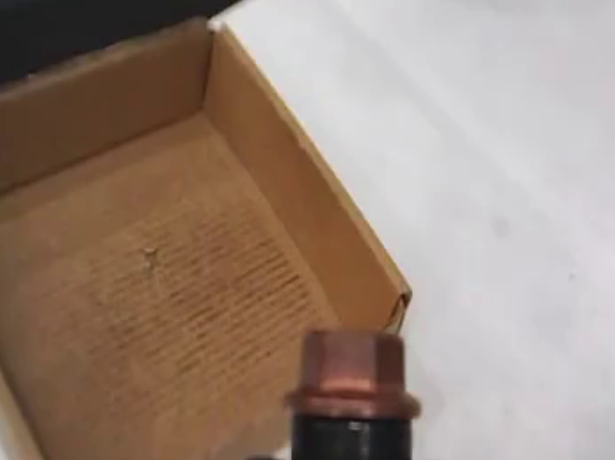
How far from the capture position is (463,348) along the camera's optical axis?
0.335 metres

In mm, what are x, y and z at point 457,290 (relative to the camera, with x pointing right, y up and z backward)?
(61, -25, -354)

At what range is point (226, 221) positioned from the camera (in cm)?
36.0

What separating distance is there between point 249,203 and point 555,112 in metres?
0.172

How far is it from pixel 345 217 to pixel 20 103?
5.01 inches

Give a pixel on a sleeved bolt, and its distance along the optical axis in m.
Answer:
(352, 386), 0.111 m

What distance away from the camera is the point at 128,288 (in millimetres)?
332

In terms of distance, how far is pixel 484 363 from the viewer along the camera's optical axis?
33.1 cm

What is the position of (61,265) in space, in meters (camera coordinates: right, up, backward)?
(-0.092, -0.014, -0.334)

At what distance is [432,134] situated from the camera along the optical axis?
1.369 ft

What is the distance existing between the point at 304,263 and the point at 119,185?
8.3 cm

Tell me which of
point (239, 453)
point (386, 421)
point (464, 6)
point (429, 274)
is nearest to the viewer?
point (386, 421)

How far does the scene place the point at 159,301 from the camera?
0.329 m

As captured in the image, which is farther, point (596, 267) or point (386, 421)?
point (596, 267)

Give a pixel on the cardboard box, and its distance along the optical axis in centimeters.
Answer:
[128, 286], 33.2 centimeters

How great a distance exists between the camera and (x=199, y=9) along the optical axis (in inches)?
17.78

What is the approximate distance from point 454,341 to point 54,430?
14.9cm

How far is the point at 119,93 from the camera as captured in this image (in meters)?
0.358

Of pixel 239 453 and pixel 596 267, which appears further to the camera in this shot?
pixel 596 267
